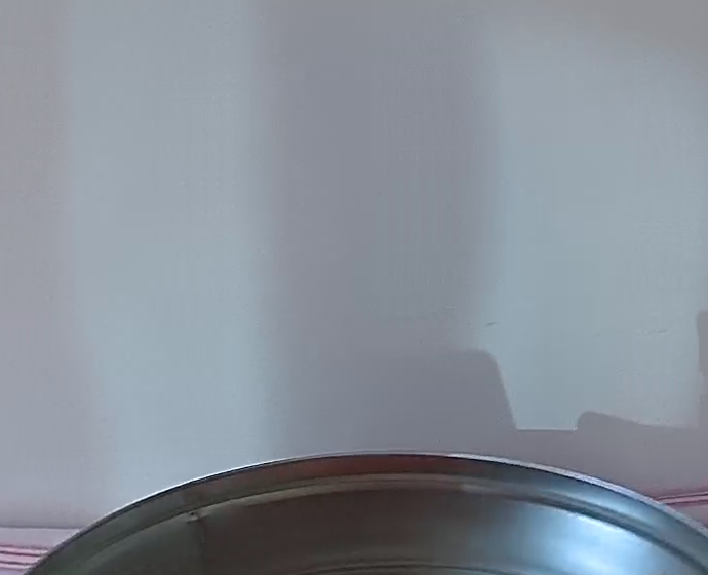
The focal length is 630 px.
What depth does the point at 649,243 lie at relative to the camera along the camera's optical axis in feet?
1.098

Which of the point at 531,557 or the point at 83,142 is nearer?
the point at 531,557

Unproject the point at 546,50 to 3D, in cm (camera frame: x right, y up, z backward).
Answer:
(10.2, 13.4, -32.1)

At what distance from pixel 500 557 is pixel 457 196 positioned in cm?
18.4

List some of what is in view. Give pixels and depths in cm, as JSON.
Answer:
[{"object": "tin", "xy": [577, 525], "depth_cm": 24.4}]

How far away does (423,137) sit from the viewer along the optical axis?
32.9 cm

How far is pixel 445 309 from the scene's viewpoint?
0.341 meters

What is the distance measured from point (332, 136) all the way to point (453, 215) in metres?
0.076

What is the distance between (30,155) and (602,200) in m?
0.323

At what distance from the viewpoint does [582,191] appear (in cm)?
33.1

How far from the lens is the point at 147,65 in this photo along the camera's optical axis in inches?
12.73

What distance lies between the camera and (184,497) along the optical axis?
10.21 inches

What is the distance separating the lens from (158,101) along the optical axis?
326 millimetres

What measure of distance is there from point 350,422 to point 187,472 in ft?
0.337

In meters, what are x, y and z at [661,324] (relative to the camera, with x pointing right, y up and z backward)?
(0.179, -0.016, -0.341)

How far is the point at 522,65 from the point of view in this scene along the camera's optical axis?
32.2 centimetres

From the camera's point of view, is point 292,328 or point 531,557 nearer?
point 531,557
